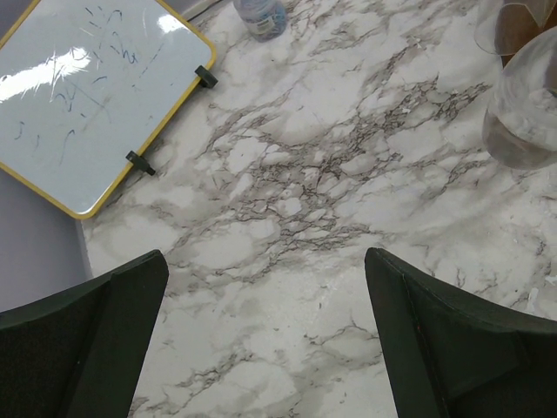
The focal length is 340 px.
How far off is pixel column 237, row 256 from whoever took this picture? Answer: 0.409 meters
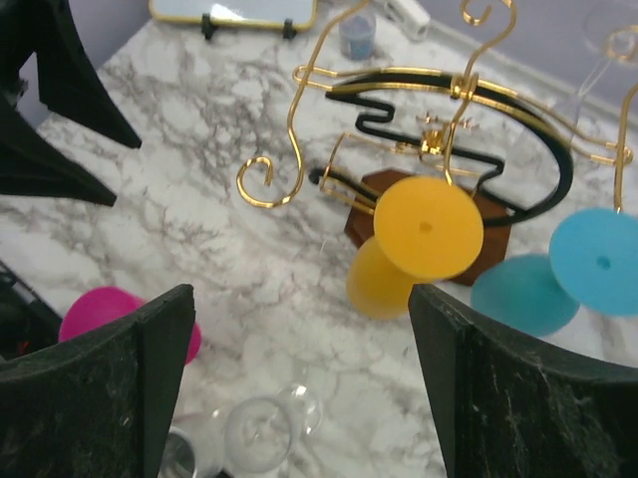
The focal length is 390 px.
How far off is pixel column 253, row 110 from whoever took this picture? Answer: 0.643 meters
